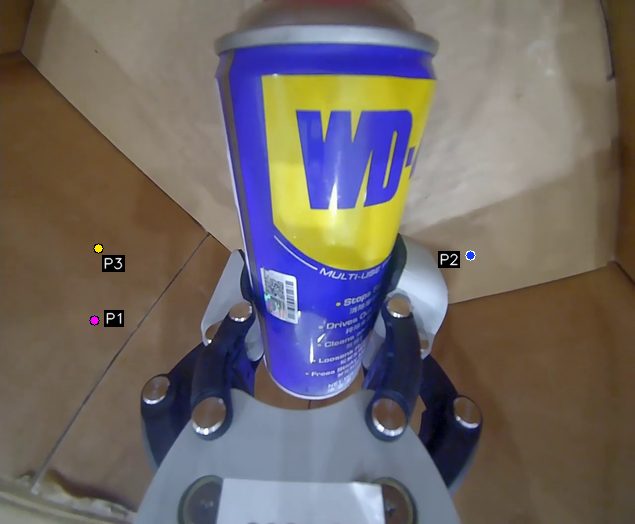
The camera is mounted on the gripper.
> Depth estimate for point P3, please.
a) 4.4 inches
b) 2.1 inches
a)
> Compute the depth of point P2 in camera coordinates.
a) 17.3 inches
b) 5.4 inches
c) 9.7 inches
b)
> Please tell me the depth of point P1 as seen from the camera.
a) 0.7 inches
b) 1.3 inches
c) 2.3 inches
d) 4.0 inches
d)
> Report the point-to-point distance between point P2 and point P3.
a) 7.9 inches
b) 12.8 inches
a)
